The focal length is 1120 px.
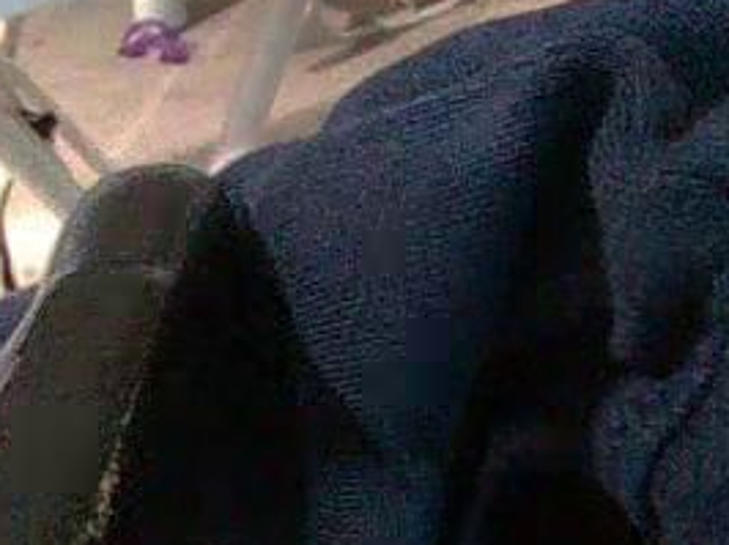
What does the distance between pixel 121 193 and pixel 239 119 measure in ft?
1.978

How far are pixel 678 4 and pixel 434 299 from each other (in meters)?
0.029

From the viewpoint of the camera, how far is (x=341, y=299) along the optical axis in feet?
0.283

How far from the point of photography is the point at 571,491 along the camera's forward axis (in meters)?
0.089

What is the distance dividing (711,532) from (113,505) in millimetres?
38

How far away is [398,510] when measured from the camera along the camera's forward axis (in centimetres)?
8.6

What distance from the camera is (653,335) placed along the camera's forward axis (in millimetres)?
77

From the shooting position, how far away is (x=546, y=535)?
0.298ft

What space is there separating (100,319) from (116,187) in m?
0.021

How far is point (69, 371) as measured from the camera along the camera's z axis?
0.242ft

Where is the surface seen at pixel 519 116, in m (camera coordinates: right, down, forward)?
(0.011, -0.011, 0.081)

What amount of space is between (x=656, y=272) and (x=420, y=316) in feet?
0.057

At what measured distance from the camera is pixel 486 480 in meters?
0.090

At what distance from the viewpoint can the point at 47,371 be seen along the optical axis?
74 millimetres

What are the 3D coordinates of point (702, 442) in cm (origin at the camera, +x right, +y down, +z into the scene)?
(2.2, 1.1, 7.5)

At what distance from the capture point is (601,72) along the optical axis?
81 millimetres

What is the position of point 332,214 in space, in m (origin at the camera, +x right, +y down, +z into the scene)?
(-0.003, -0.005, 0.088)
